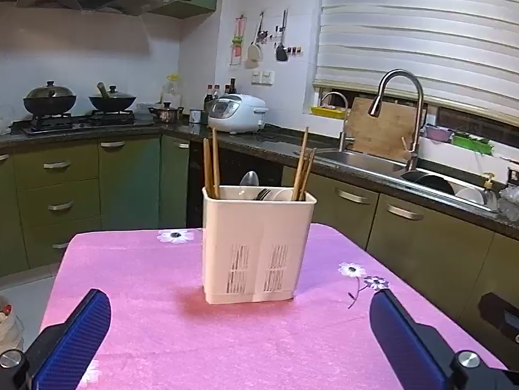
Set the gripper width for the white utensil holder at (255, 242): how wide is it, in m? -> My estimate is 0.138 m.
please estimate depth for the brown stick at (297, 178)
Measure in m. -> Approximately 0.436 m.
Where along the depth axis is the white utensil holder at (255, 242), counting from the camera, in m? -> Looks like 0.406 m.
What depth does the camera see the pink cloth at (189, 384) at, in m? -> Roughly 0.293 m from the viewpoint.
